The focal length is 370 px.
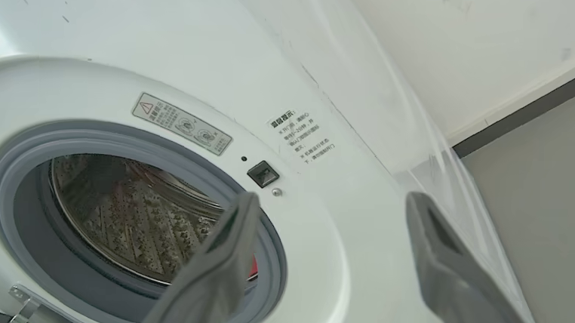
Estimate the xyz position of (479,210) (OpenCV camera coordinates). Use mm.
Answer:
(361, 92, 667)

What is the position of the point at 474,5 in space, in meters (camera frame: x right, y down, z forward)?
(0.390, -0.328, 0.760)

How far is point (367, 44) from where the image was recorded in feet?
1.854

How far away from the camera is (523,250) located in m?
0.631

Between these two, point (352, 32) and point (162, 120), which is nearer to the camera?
point (162, 120)

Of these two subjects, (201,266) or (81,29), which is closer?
(201,266)

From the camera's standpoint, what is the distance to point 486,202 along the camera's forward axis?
780 millimetres

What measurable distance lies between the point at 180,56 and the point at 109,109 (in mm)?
102

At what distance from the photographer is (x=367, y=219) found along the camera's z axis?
0.336 m

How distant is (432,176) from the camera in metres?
0.449

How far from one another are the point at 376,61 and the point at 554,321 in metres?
0.483

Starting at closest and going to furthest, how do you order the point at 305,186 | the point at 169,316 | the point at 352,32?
the point at 169,316 < the point at 305,186 < the point at 352,32

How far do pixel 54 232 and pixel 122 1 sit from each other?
15.36 inches

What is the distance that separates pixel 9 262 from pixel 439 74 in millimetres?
859

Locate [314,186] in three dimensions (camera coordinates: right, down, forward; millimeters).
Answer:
(23, 22, 326)

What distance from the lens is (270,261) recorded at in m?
0.412

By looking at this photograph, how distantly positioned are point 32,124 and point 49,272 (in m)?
0.234

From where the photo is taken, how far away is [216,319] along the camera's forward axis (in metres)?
0.079

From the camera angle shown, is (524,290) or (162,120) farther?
(524,290)

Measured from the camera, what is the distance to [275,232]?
0.393 meters

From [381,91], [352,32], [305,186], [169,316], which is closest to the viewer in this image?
[169,316]

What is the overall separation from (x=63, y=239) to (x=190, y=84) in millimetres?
384

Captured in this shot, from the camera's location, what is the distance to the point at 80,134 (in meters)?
0.358
